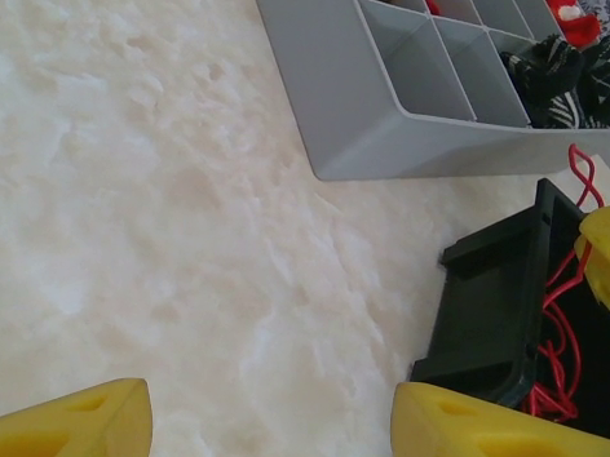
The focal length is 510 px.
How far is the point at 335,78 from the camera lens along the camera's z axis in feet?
0.973

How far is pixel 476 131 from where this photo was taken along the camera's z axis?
303 mm

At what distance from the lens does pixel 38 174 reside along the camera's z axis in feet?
0.738

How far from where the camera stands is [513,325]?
0.863ft

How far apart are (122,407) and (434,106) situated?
28.3 cm

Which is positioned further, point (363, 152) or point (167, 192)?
point (363, 152)

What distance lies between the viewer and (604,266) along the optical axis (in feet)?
0.885

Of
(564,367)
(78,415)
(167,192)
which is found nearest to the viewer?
(78,415)

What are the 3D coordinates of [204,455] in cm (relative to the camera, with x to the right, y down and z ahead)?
(-4.4, 9.9, 22.0)

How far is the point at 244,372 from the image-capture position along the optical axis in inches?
9.68

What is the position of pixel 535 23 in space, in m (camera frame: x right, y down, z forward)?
(0.194, -0.173, 0.437)

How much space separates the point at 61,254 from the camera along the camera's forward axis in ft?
0.714

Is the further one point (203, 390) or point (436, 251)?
point (436, 251)

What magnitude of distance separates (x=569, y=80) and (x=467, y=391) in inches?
8.67

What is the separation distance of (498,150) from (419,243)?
8.4 centimetres

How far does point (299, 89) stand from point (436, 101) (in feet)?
0.280

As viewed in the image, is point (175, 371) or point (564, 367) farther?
point (564, 367)

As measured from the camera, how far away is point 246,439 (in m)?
0.233

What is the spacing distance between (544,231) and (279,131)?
16.6 cm

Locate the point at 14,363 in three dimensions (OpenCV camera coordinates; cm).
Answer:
(-11.4, 5.3, 19.2)

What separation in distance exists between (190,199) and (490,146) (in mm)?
201

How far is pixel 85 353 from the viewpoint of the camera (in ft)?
0.684

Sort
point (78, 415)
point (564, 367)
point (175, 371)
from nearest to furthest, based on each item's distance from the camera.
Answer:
point (78, 415) → point (175, 371) → point (564, 367)
